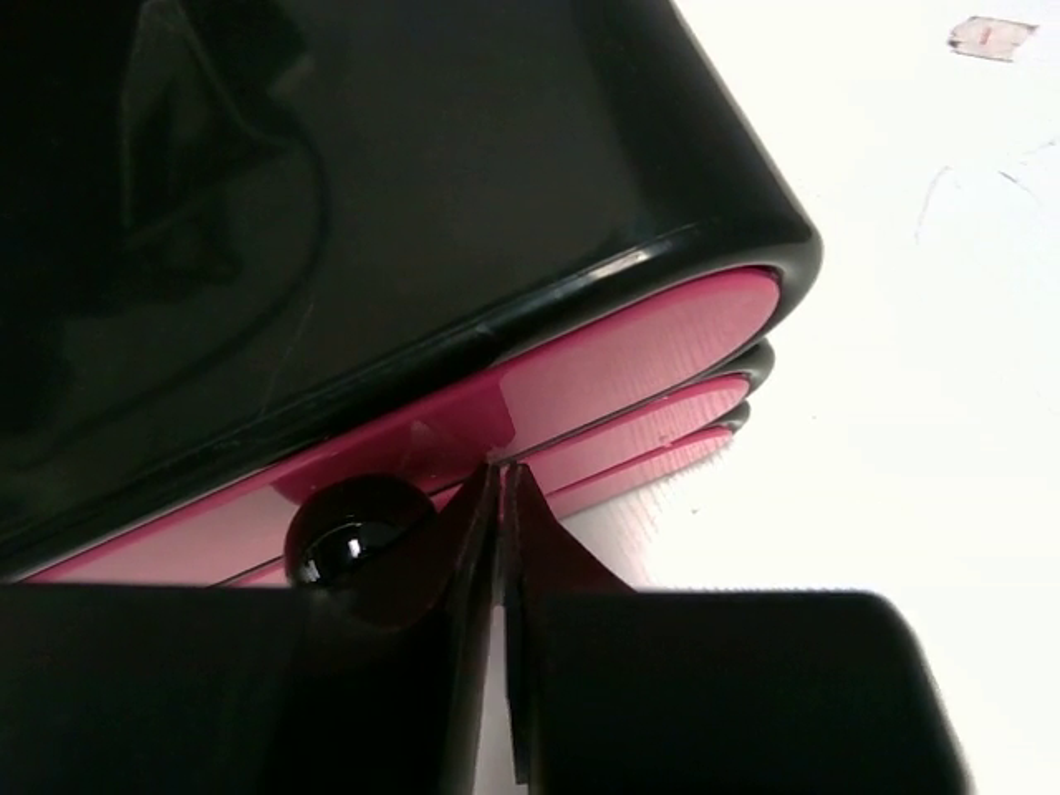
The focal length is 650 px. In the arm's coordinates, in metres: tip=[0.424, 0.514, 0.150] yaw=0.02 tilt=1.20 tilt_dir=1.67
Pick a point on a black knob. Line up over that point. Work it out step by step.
Black knob: at (351, 539)
Spot straight below the gripper: (503, 479)
Gap right in the picture ≈ -0.018 m
Gap up in the picture ≈ -0.017 m
Picture right, in the arm's axes = (cos(yaw), sin(yaw)) = (cos(0.02), sin(0.02)) = (1.000, 0.020)
Picture up, in the arm's axes = (-sin(yaw), cos(yaw)) = (-0.020, 1.000)
Move = gap right * picture right + gap up * picture up = -0.018 * (1.000, 0.020) + (-0.017) * (-0.020, 1.000) = (-0.018, -0.017) m
Goal = tip + move = (0.424, 0.514) + (-0.018, -0.017) = (0.406, 0.497) m
Distance to move = sqrt((-0.018)^2 + (-0.017)^2) = 0.025 m
Lined up already (within 0.02 m)? 0.025 >= 0.02, so no
